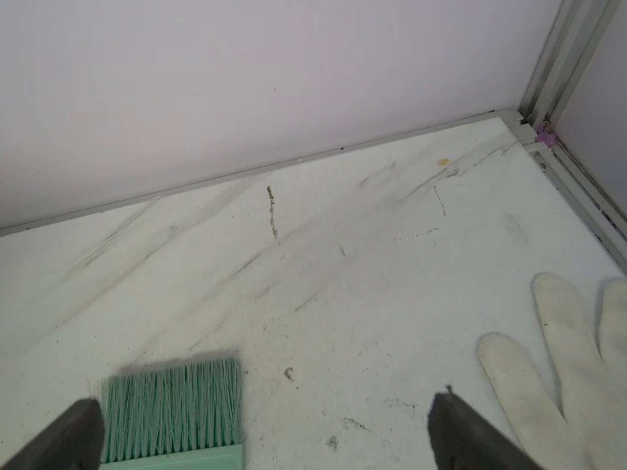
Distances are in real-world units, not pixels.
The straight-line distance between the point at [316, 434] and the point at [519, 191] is 288 millimetres.
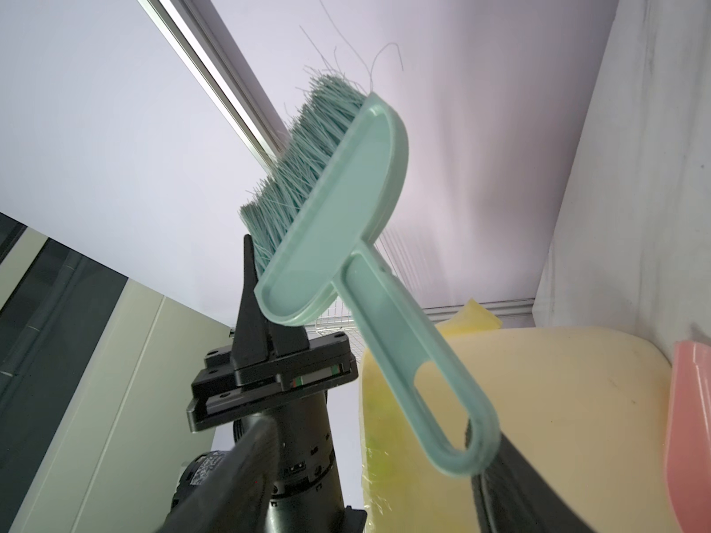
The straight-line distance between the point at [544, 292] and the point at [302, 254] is 588 millimetres.
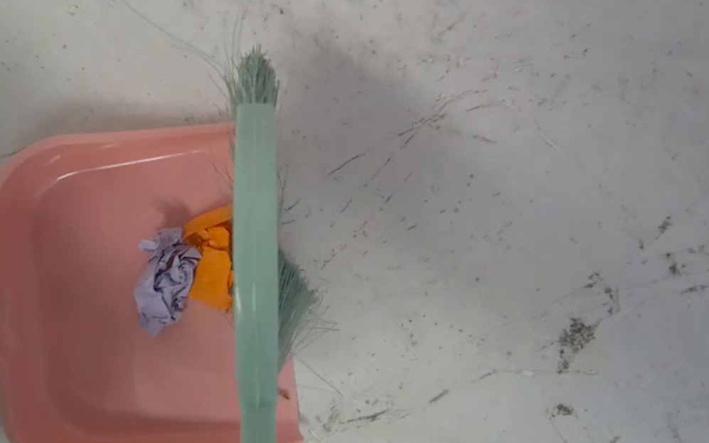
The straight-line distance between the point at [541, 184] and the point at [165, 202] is 184 millimetres.
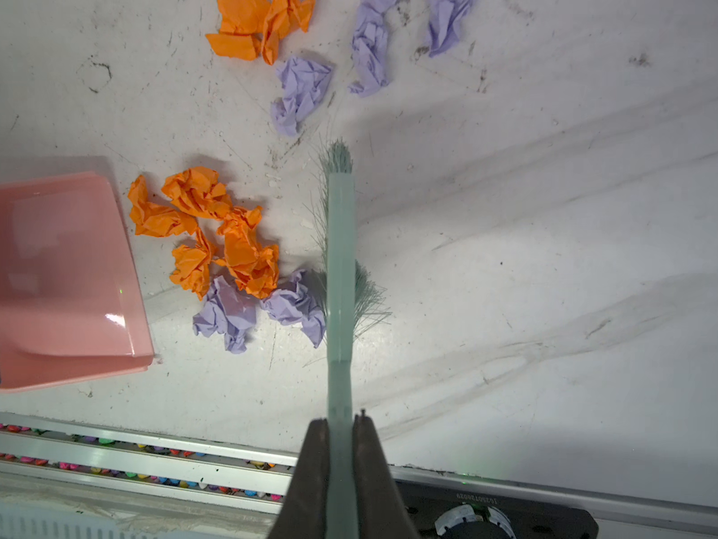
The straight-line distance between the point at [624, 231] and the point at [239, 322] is 277 millimetres.
